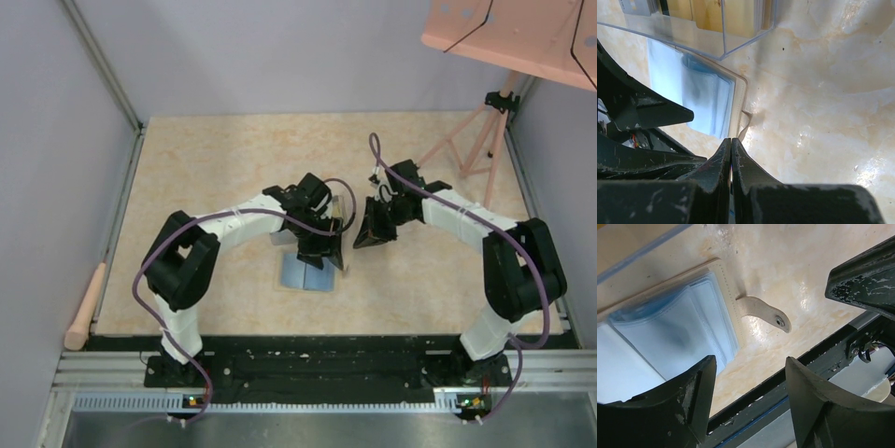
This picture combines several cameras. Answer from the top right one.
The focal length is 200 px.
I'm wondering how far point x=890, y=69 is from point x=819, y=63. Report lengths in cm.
4.3cm

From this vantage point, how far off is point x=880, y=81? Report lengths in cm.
13.5cm

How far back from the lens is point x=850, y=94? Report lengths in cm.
15.0cm

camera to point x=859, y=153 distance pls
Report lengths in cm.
17.0cm

